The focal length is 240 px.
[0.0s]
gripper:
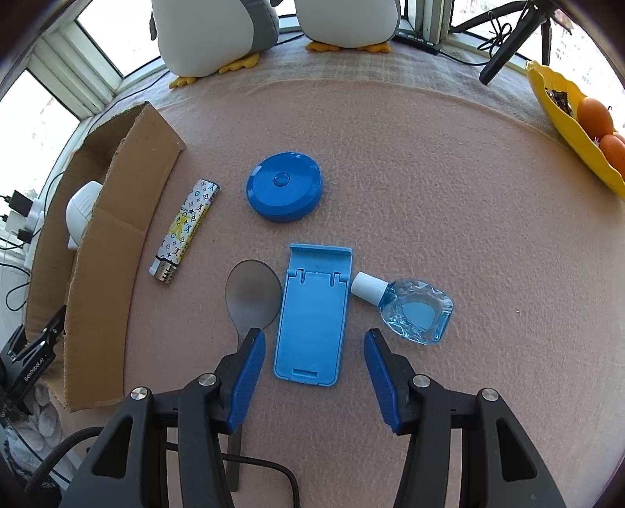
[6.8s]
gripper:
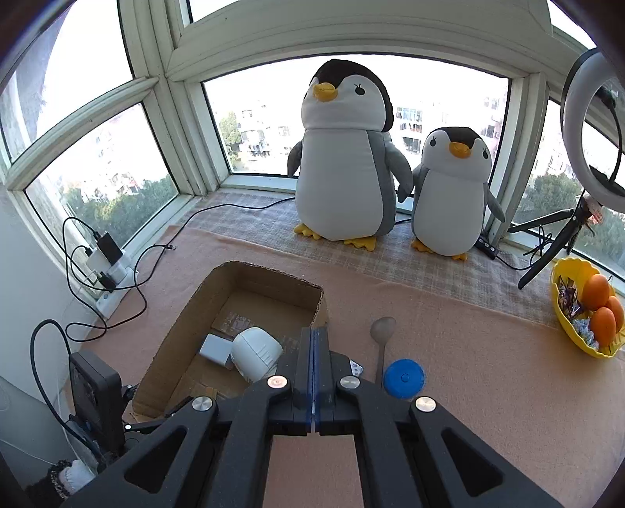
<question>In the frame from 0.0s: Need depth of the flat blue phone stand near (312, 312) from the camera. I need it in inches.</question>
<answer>5.1</answer>
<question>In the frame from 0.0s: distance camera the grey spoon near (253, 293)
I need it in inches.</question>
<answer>5.4</answer>
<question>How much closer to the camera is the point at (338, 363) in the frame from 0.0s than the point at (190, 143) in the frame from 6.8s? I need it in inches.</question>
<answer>14.5</answer>
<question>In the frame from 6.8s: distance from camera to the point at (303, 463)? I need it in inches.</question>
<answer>8.2</answer>
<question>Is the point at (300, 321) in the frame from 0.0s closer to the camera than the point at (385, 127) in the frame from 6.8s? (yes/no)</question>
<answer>Yes</answer>
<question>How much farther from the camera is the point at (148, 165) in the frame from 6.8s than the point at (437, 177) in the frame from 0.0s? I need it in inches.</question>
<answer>12.9</answer>
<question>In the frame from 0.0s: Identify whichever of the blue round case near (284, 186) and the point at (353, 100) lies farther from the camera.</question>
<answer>point at (353, 100)</answer>
